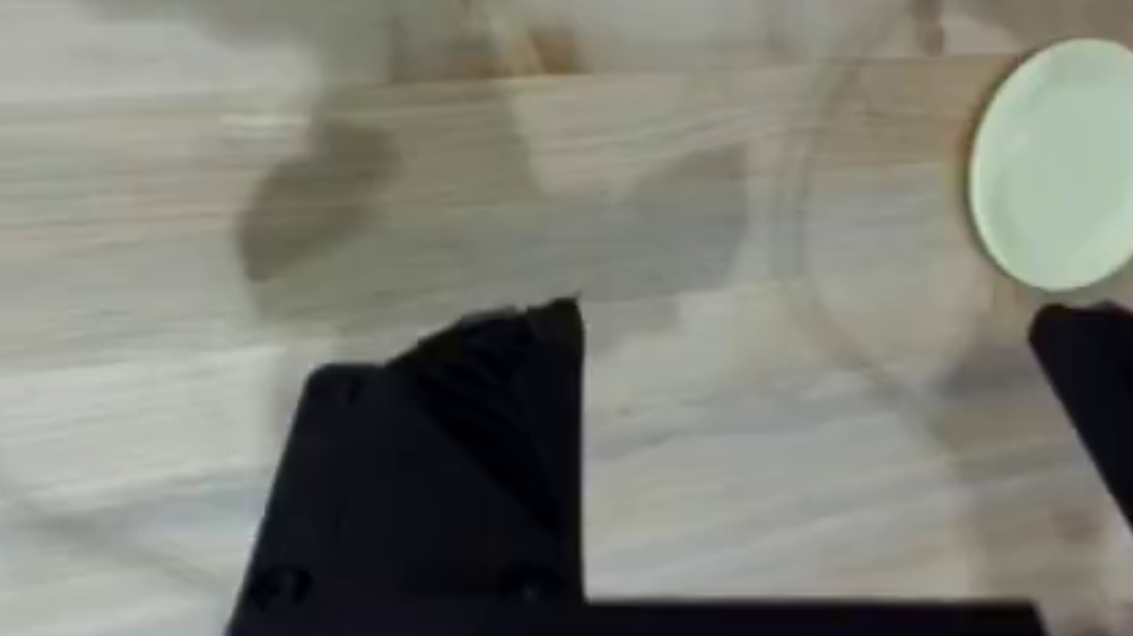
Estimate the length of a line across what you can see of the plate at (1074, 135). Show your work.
Physical size: about 11.5 cm
Opposite edges: (1072, 42), (1072, 287)
Size in the image = 287 - 42 = 245 px
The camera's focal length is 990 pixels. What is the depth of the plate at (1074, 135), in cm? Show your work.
Distance = focal length * physical size / size in the image = 990 * 11.5 / 245 = 46.5 cm
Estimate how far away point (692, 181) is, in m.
0.404
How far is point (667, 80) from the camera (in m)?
0.393
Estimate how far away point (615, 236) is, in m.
0.397
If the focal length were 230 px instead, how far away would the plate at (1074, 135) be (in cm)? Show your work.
Distance = focal length * physical size / size in the image = 230 * 11.5 / 245 = 10.8 cm
